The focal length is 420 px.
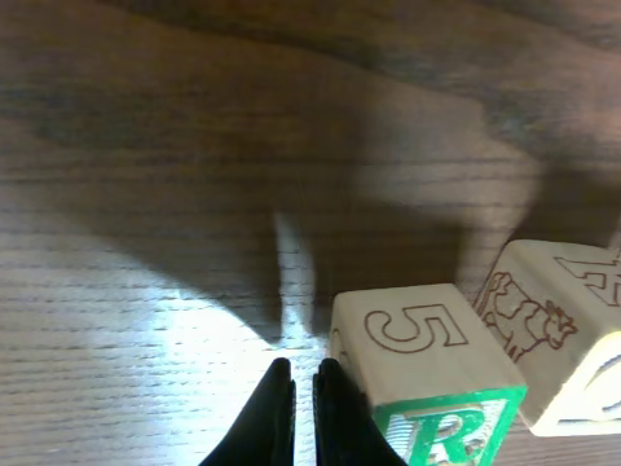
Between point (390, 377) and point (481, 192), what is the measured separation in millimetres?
43

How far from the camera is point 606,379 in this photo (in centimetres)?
8.0

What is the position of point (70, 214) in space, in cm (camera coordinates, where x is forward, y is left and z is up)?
(7.5, 4.4, 0.3)

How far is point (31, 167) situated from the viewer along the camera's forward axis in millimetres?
70

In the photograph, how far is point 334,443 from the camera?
0.062 metres

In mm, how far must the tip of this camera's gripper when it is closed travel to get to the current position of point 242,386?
20

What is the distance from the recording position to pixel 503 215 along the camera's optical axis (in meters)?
0.094

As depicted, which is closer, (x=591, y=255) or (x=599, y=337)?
(x=599, y=337)

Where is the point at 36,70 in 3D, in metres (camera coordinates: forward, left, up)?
(0.063, 0.042, 0.025)

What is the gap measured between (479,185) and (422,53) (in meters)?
0.031

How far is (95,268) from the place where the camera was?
0.269 feet

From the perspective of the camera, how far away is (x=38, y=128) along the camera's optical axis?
0.220 feet

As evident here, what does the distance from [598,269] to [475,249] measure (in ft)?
0.084

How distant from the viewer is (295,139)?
0.076m

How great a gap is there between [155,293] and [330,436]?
46 millimetres

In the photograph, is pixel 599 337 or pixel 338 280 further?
pixel 338 280

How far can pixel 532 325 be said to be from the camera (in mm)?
87

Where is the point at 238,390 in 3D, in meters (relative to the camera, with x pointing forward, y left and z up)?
(0.108, 0.019, -0.041)

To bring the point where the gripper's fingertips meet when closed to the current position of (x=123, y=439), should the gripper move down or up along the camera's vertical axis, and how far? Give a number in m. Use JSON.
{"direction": "down", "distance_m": 0.021}

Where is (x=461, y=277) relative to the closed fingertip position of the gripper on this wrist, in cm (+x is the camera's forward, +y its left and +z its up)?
(0.6, -3.9, 2.3)

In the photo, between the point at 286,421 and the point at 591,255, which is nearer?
the point at 286,421

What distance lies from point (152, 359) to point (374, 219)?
0.060 meters

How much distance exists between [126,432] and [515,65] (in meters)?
0.124

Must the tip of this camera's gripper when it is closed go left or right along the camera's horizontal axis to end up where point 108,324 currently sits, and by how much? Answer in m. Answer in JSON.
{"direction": "left", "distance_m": 0.041}

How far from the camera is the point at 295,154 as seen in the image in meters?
0.078
